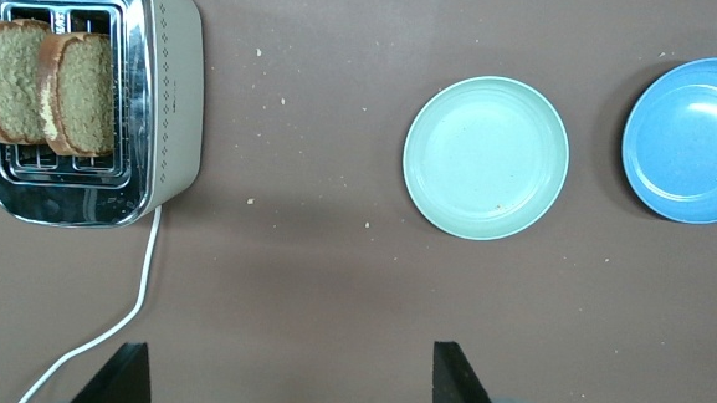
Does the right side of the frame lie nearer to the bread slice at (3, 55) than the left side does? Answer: no
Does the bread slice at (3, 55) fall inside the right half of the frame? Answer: no
